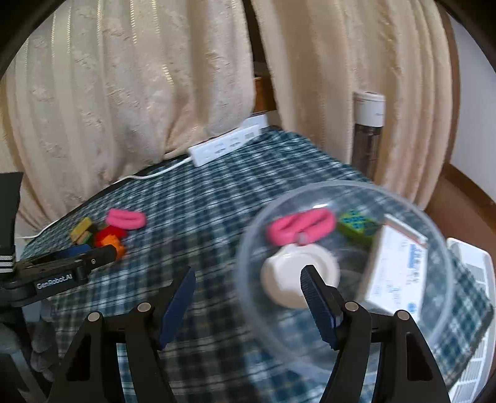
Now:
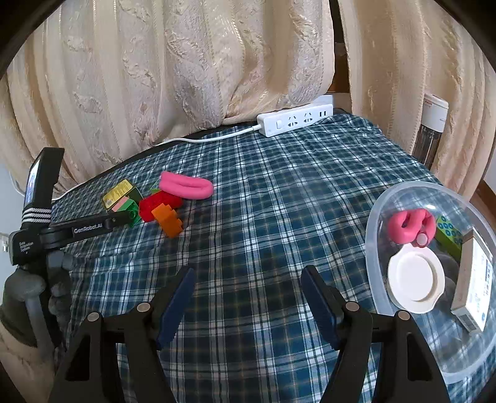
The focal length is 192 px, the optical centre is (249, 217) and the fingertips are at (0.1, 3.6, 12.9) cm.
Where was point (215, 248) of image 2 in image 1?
[144, 265]
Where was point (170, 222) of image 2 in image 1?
[114, 248]
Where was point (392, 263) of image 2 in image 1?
[267, 264]
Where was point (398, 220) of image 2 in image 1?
[278, 224]
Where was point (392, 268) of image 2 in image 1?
[266, 269]
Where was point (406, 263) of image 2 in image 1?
[286, 262]
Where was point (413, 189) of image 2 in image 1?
[320, 191]
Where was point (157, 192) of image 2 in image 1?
[107, 226]
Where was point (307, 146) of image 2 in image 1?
[228, 170]
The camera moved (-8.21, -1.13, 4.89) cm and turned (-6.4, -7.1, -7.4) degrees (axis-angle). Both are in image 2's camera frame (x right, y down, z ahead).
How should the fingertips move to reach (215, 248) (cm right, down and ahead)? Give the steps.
In image 1: (144, 265)
Lens distortion: too large to triangulate
Estimated depth ≈ 19.6 cm
Right of the camera = (x − centre x) × depth / focal length = (215 − 249) × 19.6 / 192 = -3.5 cm
Down from the camera = (y − centre y) × depth / focal length = (248 − 217) × 19.6 / 192 = 3.2 cm
From the fingertips = (right, down, depth) − fingertips = (-3.5, 3.2, 19.6) − (0.1, 3.6, 12.9) = (-3.6, -0.4, 6.7) cm
Would the fingertips close on that exact spot? no
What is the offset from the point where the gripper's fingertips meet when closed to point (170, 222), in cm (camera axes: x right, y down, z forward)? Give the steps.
In image 1: (114, 248)
Lens distortion: too large to triangulate
Estimated depth ≈ 20.5 cm
Right of the camera ≈ -9.0 cm
Down from the camera ≈ 0.5 cm
From the fingertips = (right, down, depth) − fingertips = (-9.0, 0.5, 20.5) − (0.1, 3.6, 12.9) = (-9.1, -3.1, 7.6) cm
Would the fingertips close on that exact spot? no
